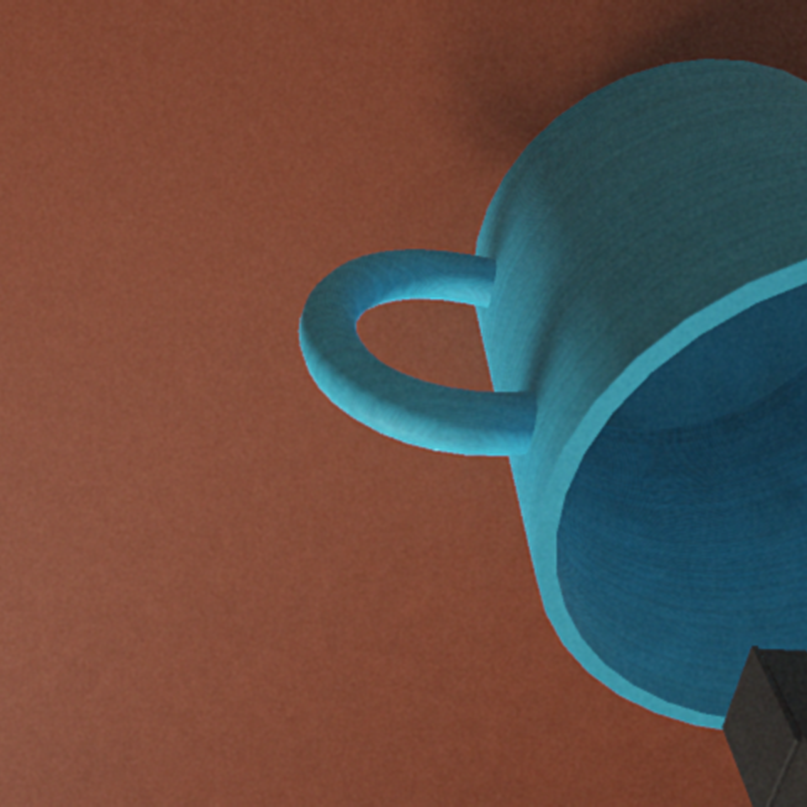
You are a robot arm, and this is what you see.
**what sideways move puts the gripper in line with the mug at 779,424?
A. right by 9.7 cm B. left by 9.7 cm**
A

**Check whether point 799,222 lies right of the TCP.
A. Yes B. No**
A

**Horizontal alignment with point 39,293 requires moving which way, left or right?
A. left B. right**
A

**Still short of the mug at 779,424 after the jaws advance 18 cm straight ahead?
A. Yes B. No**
B

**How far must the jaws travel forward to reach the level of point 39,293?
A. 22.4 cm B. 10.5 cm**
B

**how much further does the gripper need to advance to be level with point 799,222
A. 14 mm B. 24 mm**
B

